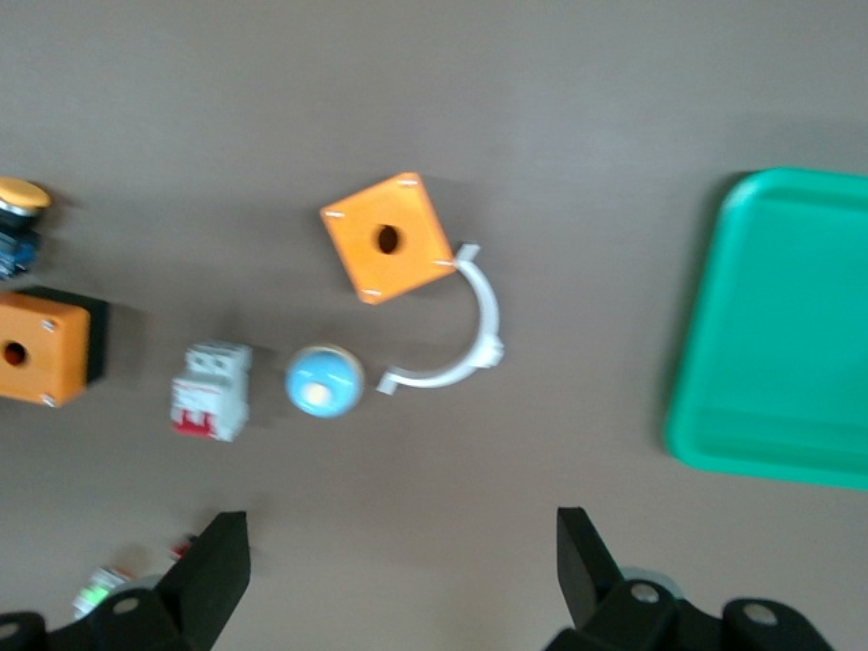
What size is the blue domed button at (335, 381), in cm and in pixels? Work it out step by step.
True span ≈ 6.5 cm
Edges: (286, 381), (362, 381)
Span in the image = 362 - 286 = 76 px
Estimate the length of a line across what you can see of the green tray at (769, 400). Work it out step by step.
True span ≈ 26.7 cm
Edges: (764, 476), (802, 170)
Span in the image = sqrt((802 - 764)^2 + (476 - 170)^2) = 308 px
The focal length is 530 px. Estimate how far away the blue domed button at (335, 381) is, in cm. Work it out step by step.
Depth = focal length * true span / span in the image = 530 * 6.5 / 76 = 45.3 cm
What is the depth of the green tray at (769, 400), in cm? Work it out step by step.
Depth = focal length * true span / span in the image = 530 * 26.7 / 308 = 45.9 cm
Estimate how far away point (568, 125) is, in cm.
42.5
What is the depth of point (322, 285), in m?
0.463
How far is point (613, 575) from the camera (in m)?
0.115
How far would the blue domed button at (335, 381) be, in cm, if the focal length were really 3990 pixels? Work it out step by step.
Depth = focal length * true span / span in the image = 3990 * 6.5 / 76 = 341.2 cm
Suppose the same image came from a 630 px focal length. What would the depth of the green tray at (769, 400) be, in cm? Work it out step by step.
Depth = focal length * true span / span in the image = 630 * 26.7 / 308 = 54.6 cm
